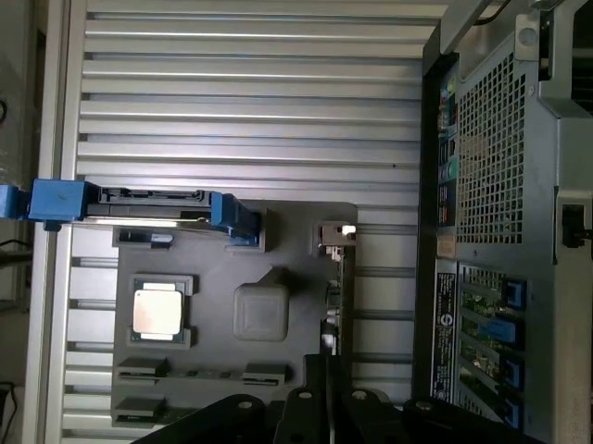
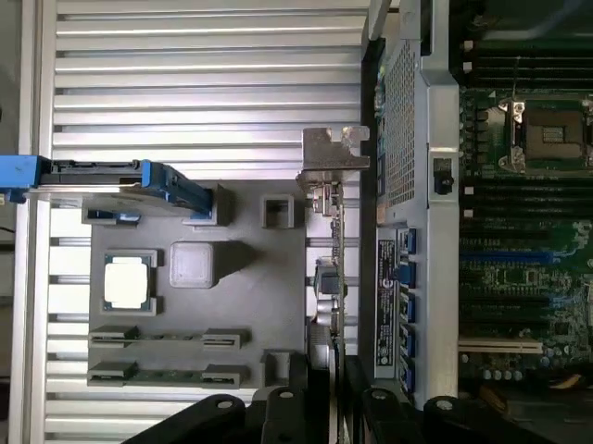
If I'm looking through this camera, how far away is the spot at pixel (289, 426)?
3.2 inches, roughly.
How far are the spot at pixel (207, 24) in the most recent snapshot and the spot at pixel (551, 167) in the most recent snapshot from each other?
Best guess: 14.7 inches.
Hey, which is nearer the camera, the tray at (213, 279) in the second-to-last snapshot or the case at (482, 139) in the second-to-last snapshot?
The case, by the look of it.
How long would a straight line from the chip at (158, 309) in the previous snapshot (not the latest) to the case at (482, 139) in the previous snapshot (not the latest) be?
approx 11.4 inches
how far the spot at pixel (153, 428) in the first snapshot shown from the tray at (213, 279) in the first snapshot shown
Close to 5.9 inches.
